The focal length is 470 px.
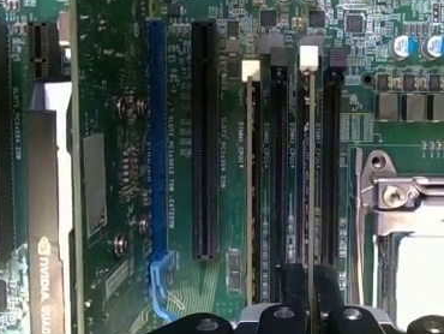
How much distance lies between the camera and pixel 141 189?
0.556 ft

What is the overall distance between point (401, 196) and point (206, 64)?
0.091m

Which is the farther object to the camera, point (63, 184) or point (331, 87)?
point (331, 87)

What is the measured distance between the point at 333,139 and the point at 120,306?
0.095 m

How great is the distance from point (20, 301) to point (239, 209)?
3.78 inches

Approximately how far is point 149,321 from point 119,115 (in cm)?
8.5

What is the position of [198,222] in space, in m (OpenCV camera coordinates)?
(-0.009, 0.022, 0.189)

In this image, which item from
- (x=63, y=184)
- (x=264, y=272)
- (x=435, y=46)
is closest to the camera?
(x=63, y=184)

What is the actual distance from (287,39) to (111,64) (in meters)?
0.073

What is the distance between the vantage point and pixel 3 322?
0.204 m

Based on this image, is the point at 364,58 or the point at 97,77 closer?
the point at 97,77

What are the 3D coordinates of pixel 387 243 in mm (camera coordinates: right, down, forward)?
(64, 30, 180)

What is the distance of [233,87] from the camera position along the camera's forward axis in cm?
18.3

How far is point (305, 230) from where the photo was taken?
184 millimetres

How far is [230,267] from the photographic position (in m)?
0.193

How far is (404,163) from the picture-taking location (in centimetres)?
18.0

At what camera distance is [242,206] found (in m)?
0.189

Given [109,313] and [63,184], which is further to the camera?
[109,313]

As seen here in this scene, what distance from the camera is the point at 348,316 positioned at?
11.1cm

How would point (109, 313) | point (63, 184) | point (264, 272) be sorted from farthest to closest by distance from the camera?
point (264, 272) > point (109, 313) > point (63, 184)

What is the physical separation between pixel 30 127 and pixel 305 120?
0.319ft

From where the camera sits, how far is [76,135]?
119 millimetres

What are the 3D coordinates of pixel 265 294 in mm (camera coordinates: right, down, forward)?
(18, 50, 189)
